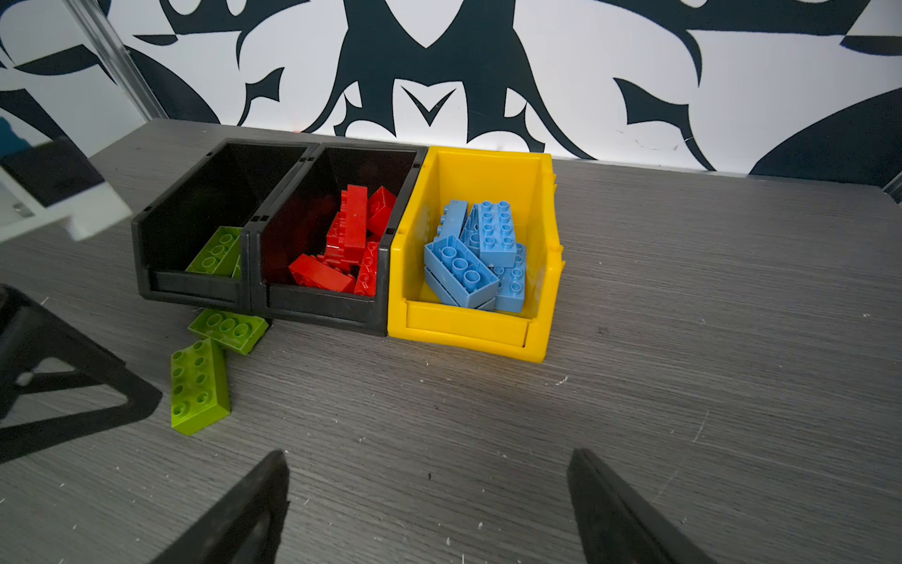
**Question:** Is it a mistake to think the blue brick at pixel x=455, y=267 is larger in real life than the black bin at pixel x=286, y=236?
A) yes
B) no
**Answer:** A

**Question:** Which would take more wrapping paper to cover completely, the blue brick at pixel x=455, y=267 or the yellow container at pixel x=468, y=175?
A) the yellow container
B) the blue brick
**Answer:** A

**Question:** In a mirrored copy of this image, which would be further right, the red lego at pixel x=311, y=273 or the blue brick at pixel x=455, y=267?
A) the red lego
B) the blue brick
**Answer:** A

**Question:** Does hugging the right side of the frame give less or more clearance from the red lego at pixel x=311, y=273 than hugging the left side?
A) more
B) less
**Answer:** A

